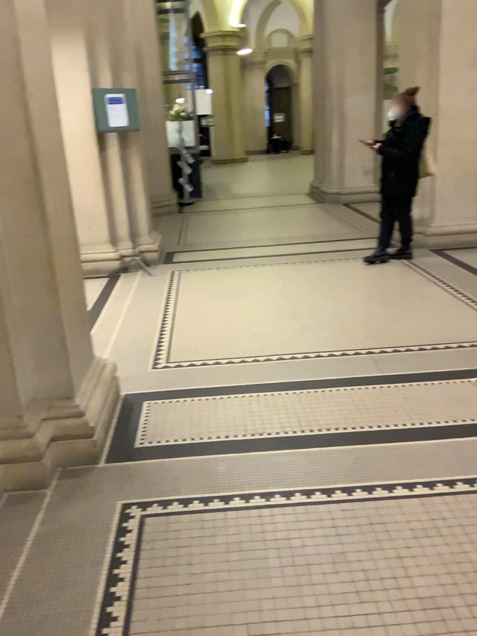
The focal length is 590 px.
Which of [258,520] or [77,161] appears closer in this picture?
[258,520]

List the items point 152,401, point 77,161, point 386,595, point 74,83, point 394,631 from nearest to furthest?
point 394,631, point 386,595, point 74,83, point 77,161, point 152,401

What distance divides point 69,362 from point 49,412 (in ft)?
0.77

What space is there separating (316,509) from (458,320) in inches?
93.6

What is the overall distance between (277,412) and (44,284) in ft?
4.28

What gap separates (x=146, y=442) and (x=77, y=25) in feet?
6.72

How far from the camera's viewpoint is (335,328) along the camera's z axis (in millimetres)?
4100

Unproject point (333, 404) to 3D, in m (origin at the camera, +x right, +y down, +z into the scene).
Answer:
(0.49, 0.44, 3.06)

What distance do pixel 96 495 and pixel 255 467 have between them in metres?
0.66

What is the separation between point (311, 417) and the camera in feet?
9.60

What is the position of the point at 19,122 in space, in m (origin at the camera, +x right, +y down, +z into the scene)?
(-0.86, -0.77, 2.28)

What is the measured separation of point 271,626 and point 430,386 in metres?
1.81

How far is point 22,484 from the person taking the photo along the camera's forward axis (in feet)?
8.07

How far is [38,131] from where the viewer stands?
2330 mm

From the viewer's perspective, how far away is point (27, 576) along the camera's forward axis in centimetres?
197

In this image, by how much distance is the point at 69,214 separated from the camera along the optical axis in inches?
102

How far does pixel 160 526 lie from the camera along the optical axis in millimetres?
2180

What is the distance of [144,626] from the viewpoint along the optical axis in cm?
176

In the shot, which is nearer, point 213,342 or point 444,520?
point 444,520

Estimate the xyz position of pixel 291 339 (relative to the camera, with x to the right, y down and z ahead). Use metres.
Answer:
(0.36, 0.15, 3.96)

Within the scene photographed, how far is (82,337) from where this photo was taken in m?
2.66

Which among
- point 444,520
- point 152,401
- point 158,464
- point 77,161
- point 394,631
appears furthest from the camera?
point 152,401

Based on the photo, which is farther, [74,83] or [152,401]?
[152,401]
